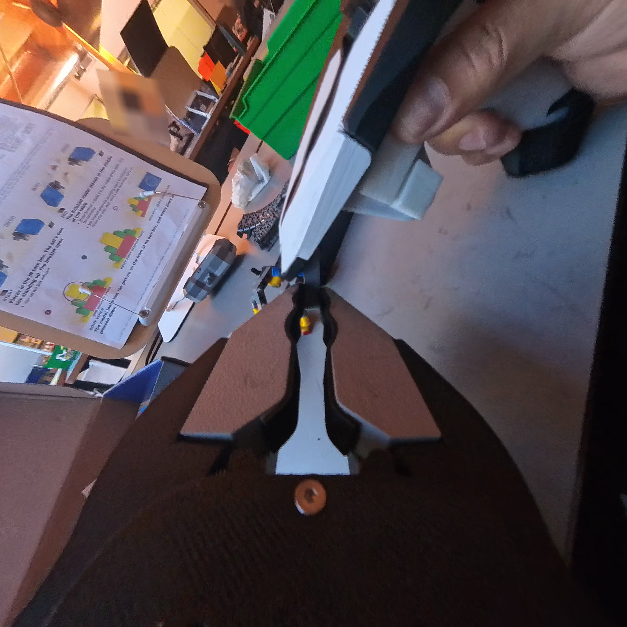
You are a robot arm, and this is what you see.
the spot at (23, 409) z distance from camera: 37.5 centimetres
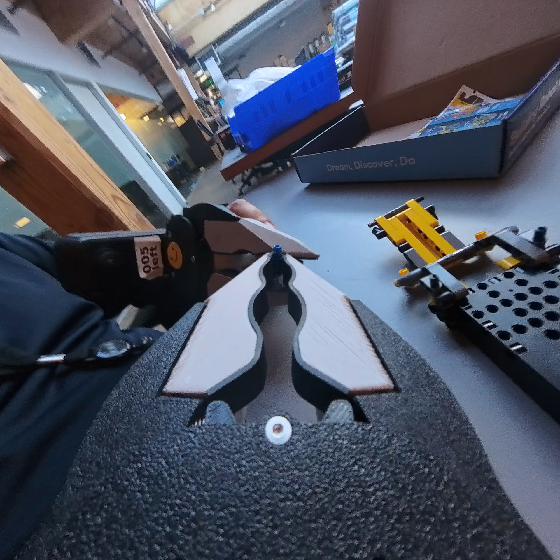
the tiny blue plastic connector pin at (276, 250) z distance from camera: 13.9 centimetres
